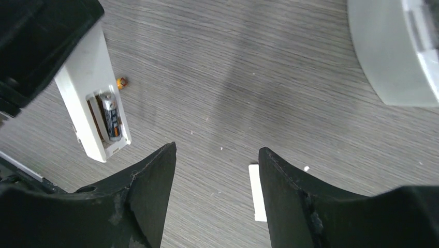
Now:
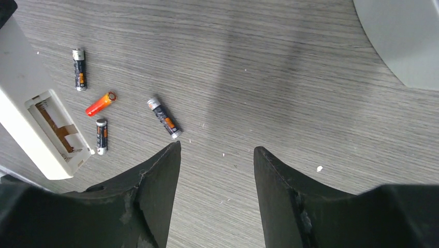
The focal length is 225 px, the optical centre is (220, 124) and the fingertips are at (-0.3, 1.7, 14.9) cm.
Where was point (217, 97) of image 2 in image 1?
[224, 94]
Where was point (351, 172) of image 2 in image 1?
[333, 174]
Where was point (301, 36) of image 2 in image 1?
[304, 52]
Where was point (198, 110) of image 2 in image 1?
[204, 105]
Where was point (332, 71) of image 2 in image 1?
[326, 83]
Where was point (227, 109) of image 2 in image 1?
[231, 106]
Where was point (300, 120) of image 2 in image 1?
[294, 123]
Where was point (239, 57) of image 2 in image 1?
[249, 61]
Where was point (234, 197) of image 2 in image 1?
[224, 190]
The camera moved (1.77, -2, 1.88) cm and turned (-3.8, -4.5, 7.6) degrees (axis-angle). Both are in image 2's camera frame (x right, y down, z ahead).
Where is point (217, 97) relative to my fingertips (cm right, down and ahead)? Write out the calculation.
In image 1: (224, 94)
Lens distortion: small
Corrected for the turn = (224, 94) rotated by (3.8, 4.5, -7.6) degrees = (237, 77)
Disparity in x = 237 - 217 = 20 px
Pixels from centre = 237 - 220 = 17 px
Depth = (focal length * move right - pixels from centre * move ahead) / disparity = (225 * 1.77 - 17 * 1.88) / 20 = (398.25 - 31.96) / 20 = 366.29 / 20 = 18.3 cm
Right of the camera = (x - centre x) * depth / focal length = (217 - 220) * 18.3 / 225 = -0.2 cm
Down from the camera = (y - centre y) * depth / focal length = (97 - 124) * 18.3 / 225 = -2.2 cm
Offset = (right, down, depth) - fingertips = (-0.2, -2.2, 18.3) - (-0.3, 1.7, 14.9) = (0.1, -3.9, 3.4) cm
Between the fingers? no
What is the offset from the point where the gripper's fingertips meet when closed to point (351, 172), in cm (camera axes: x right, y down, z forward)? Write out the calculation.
In image 1: (333, 174)
Lens distortion: small
Corrected for the turn = (333, 174) rotated by (3.8, 4.5, -7.6) degrees = (360, 143)
Disparity in y = 143 - 172 = -29 px
Pixels from centre = 143 - 124 = 19 px
Depth = (focal length * move down - pixels from centre * move ahead) / disparity = (225 * (-2) - 19 * 1.88) / (-29) = (-450 - 35.72) / (-29) = -485.72 / (-29) = 16.7 cm
Right of the camera = (x - centre x) * depth / focal length = (351 - 220) * 16.7 / 225 = 9.7 cm
Down from the camera = (y - centre y) * depth / focal length = (172 - 124) * 16.7 / 225 = 3.6 cm
Offset = (right, down, depth) - fingertips = (9.7, 3.6, 16.7) - (-0.3, 1.7, 14.9) = (10.0, 1.9, 1.8) cm
Between the fingers? no
